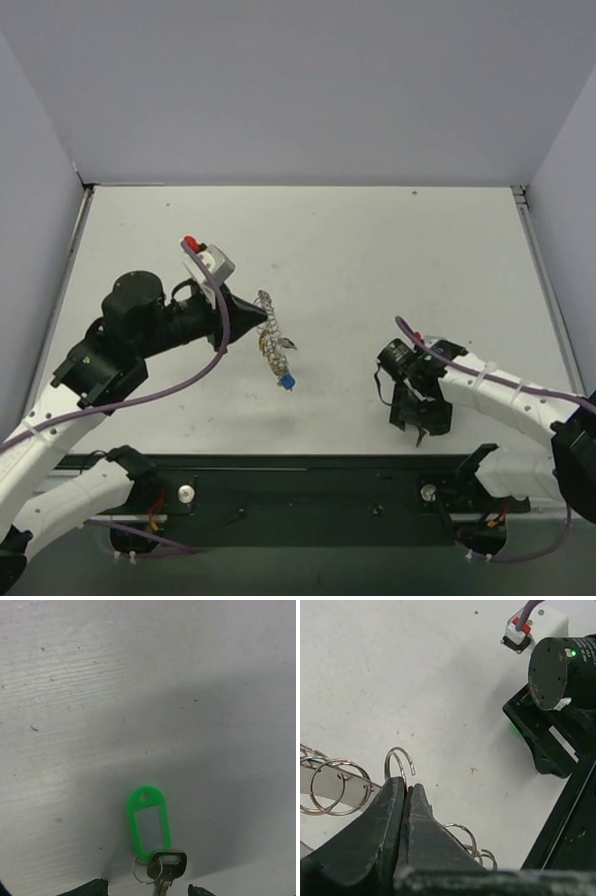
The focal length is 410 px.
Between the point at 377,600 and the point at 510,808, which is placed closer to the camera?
the point at 510,808

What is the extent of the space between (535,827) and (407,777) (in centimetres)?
16.4

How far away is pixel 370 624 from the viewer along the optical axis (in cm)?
55.1

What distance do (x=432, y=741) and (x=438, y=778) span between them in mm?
49

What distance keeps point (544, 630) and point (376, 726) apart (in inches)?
8.63

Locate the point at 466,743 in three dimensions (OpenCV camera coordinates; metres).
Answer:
(0.022, -0.006, 0.512)

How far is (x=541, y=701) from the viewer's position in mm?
344

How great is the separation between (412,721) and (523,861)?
210mm

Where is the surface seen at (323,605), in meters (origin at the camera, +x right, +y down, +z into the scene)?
(-0.171, -0.195, 0.543)

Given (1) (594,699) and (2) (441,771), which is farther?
(2) (441,771)

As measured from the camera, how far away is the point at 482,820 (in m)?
0.47

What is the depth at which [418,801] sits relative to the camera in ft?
0.39

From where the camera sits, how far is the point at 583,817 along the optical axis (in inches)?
20.28

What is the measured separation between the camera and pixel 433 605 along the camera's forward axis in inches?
23.61

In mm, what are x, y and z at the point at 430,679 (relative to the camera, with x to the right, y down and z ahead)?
(-24, -92, 540)

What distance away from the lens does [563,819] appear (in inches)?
19.97

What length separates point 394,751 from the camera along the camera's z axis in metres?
0.47

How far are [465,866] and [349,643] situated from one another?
499 mm

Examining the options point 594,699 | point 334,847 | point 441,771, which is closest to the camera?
point 334,847

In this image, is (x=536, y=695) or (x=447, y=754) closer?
(x=536, y=695)

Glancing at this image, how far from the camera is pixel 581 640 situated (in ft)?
1.05

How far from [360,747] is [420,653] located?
0.17 m

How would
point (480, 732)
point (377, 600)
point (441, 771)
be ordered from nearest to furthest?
point (441, 771) < point (480, 732) < point (377, 600)
